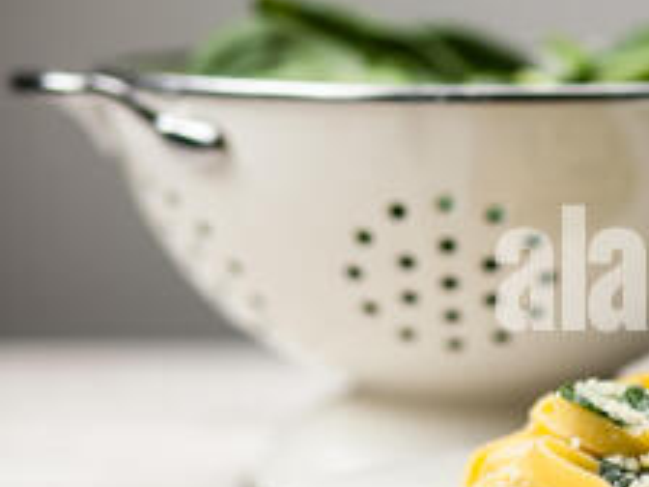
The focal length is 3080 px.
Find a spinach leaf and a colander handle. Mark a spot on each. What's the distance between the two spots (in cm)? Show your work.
Spinach leaf: at (366, 33), depth ~ 102.2 cm
Colander handle: at (126, 100), depth ~ 96.9 cm
Difference in the image plane ~ 7.5 cm
Depth difference = 102.2 - 96.9 = 5.3 cm
Total distance = sqrt(difference in the image plane**2 + depth difference**2) = sqrt(7.5**2 + 5.3**2) = 9.2 cm
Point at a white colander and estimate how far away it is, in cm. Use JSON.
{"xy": [441, 201], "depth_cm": 96.3}
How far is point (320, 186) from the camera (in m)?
0.961
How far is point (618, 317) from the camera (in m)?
0.996
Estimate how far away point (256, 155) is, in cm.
96.2
